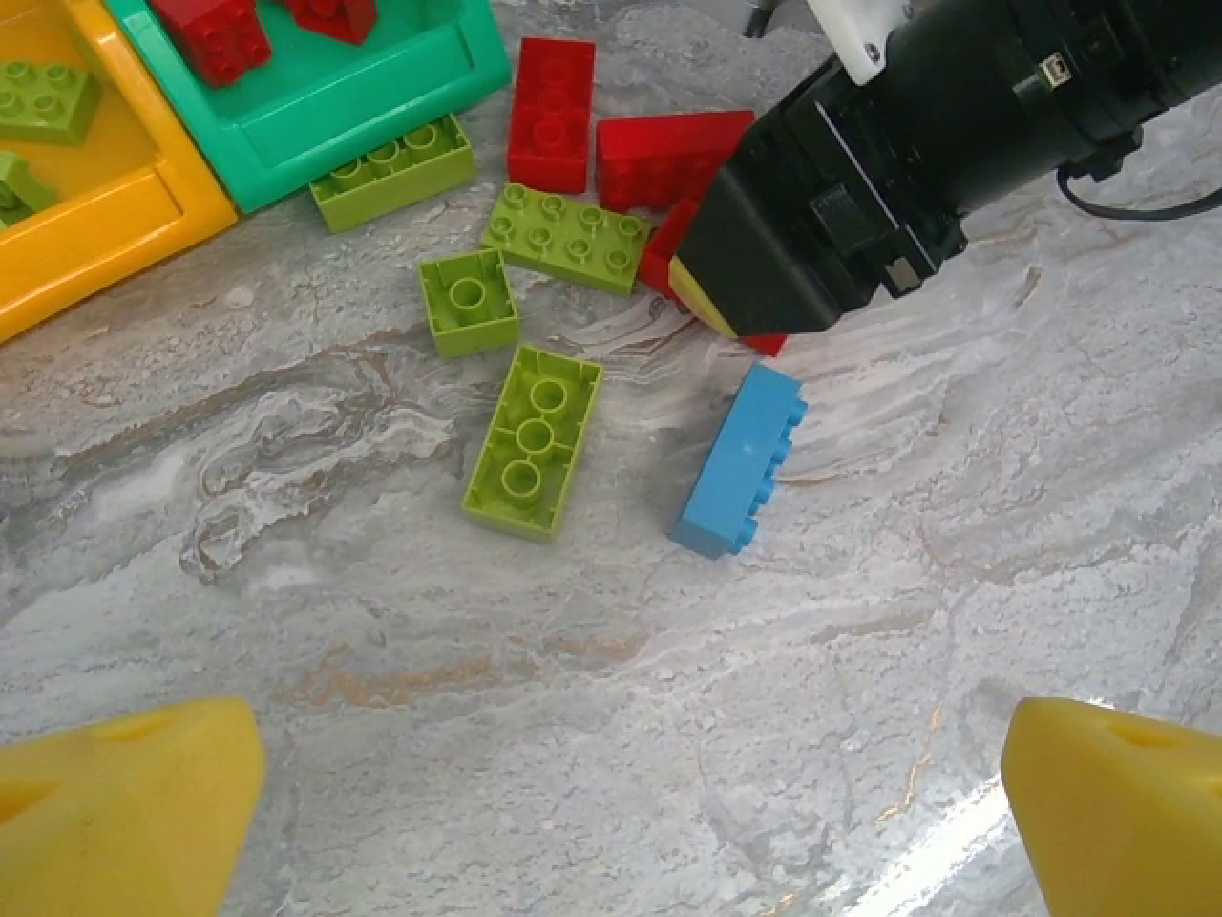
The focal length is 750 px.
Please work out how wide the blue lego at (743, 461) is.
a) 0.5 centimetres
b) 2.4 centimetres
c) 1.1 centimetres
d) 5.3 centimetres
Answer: b)
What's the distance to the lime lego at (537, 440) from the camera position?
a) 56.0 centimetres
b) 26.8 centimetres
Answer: b)
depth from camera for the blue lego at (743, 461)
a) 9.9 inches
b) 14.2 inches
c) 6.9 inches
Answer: a)
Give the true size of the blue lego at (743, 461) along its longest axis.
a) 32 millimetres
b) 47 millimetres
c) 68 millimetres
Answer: c)
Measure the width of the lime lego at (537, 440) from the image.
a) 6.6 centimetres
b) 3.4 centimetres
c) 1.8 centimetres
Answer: b)
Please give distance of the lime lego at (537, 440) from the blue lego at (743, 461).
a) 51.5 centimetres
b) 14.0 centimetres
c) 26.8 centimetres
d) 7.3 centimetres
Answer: d)
